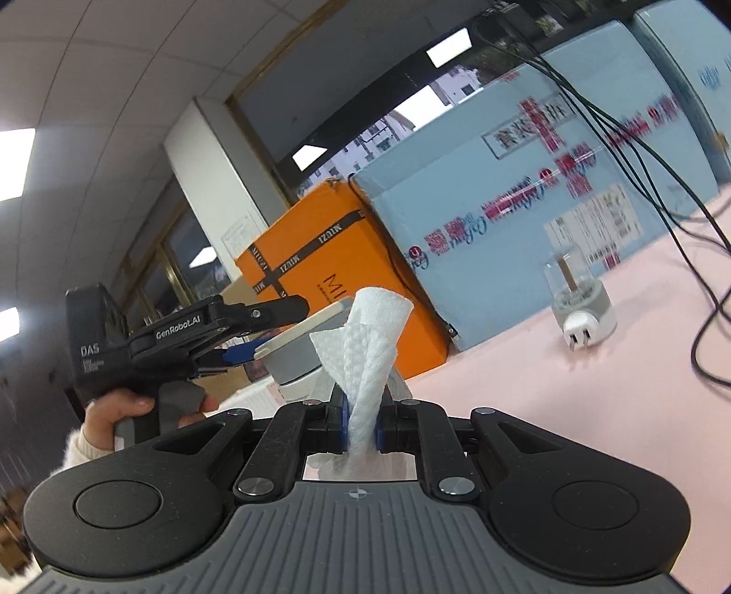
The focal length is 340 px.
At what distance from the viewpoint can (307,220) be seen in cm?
45.6

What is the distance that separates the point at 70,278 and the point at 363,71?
3.947 m

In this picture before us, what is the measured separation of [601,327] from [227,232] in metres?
2.296

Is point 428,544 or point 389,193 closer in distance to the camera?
point 428,544

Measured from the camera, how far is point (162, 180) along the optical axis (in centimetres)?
273.0

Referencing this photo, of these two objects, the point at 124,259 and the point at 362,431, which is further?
the point at 124,259

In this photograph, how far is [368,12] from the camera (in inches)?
81.69

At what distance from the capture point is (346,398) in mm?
107

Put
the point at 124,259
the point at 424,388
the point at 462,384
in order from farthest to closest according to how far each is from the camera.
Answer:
the point at 124,259 → the point at 424,388 → the point at 462,384

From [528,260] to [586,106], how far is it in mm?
221

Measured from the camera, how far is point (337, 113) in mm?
3586

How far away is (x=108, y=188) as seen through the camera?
2.198 meters

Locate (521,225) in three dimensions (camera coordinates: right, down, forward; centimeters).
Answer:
(20.8, -10.0, 38.6)

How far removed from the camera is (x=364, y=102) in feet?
11.364

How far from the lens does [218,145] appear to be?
6.700 ft

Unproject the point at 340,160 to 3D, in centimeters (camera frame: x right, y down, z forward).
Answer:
(-17.4, -171.7, 378.3)

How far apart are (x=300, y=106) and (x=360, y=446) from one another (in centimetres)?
371.4

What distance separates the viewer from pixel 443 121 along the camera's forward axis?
38.4 centimetres

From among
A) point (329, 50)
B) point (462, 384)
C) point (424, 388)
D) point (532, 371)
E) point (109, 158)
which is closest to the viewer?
point (532, 371)

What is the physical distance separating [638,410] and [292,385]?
22.8cm

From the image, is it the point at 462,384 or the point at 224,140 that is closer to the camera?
the point at 462,384

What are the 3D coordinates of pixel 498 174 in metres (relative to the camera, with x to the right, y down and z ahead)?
(0.179, -0.164, 0.379)

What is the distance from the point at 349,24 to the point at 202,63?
129.6cm
